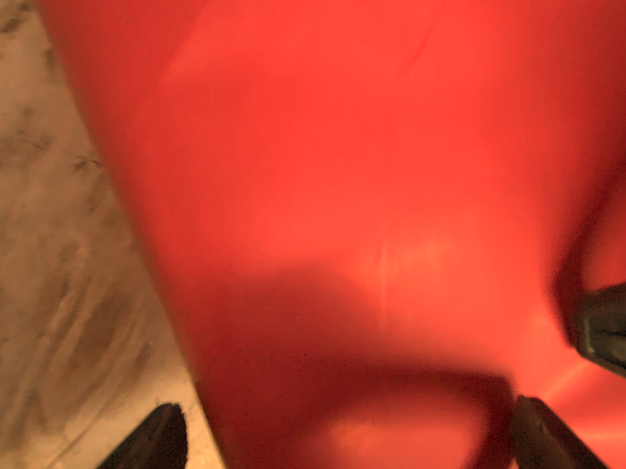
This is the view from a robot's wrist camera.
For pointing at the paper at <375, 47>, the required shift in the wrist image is up.
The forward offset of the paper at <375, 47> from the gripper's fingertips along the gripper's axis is 2.5 centimetres.
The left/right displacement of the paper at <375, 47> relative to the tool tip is 0.6 centimetres right.
